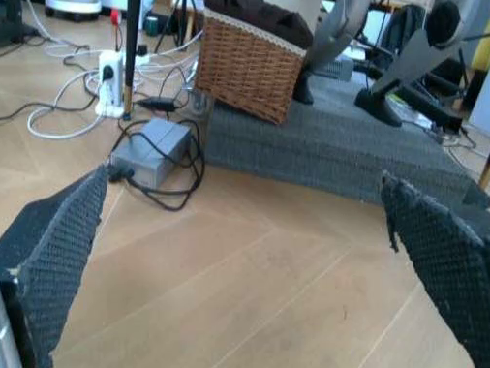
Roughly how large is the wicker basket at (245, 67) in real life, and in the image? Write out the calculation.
Real span ≈ 27.9 cm
Opposite edges: (202, 51), (294, 86)
Apparent span = √((294 − 202)² + (86 − 51)²) = 98 px
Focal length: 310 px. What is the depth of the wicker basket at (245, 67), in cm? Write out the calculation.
Distance from the camera = focal length × real span ÷ apparent span = 310 × 27.9 ÷ 98 = 88.3 cm
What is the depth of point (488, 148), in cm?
146.4
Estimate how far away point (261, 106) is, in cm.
93.1
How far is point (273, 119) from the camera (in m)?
0.94
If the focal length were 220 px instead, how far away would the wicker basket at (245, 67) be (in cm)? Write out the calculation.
Distance from the camera = focal length × real span ÷ apparent span = 220 × 27.9 ÷ 98 = 62.6 cm
